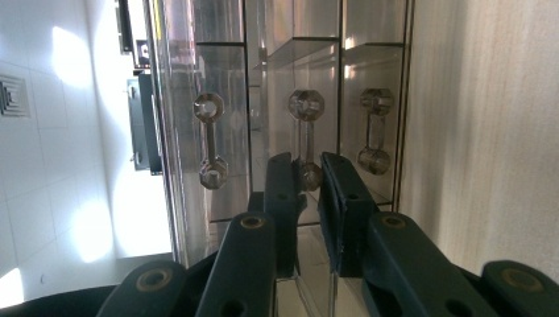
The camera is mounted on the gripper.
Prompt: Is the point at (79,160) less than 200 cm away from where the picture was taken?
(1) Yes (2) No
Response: 2

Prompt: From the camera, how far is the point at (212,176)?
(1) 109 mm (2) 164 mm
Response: 1

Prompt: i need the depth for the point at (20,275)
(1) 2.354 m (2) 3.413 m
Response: 1

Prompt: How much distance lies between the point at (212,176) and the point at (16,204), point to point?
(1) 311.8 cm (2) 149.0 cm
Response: 1

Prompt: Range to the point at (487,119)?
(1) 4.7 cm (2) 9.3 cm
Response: 2

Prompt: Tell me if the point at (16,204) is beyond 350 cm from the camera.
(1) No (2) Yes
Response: 1

